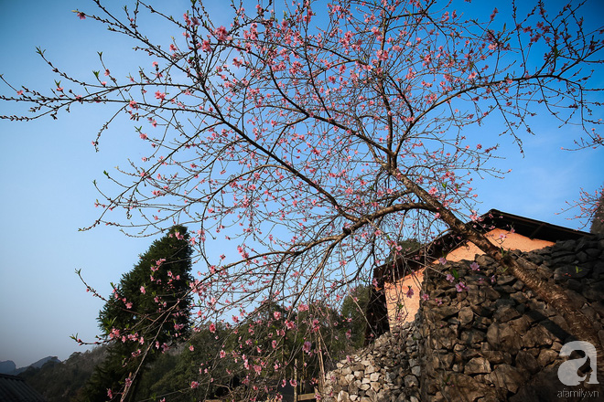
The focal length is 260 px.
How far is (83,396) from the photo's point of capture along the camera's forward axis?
39.9ft

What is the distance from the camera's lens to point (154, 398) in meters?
2.92

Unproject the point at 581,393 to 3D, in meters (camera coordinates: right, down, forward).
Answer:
(3.41, 2.35, 3.18)

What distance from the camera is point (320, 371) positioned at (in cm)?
629

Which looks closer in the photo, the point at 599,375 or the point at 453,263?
the point at 599,375

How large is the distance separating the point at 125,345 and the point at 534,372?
15191 mm

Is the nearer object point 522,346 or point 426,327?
point 522,346

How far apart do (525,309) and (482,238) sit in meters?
1.70

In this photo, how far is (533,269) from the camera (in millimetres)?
4289

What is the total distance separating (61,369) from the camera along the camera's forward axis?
1420 inches

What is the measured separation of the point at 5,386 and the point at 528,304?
883 inches

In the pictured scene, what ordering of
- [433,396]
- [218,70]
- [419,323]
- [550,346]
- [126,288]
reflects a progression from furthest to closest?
[126,288] > [419,323] > [433,396] > [550,346] > [218,70]

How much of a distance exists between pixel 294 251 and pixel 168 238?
15.4m

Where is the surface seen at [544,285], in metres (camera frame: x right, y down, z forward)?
(3.16, 1.10, 3.39)

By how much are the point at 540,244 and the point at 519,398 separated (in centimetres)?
682

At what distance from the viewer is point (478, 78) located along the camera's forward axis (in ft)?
13.6

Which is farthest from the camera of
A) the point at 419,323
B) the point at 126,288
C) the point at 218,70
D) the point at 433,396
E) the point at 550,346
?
the point at 126,288

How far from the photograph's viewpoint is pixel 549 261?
15.6 ft

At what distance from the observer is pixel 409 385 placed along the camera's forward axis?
575cm

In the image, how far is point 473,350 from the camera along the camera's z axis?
4.34 metres

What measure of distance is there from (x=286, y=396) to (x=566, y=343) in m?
13.4

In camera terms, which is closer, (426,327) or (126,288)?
(426,327)

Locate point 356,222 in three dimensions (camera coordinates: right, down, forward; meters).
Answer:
(0.89, 0.35, 4.28)
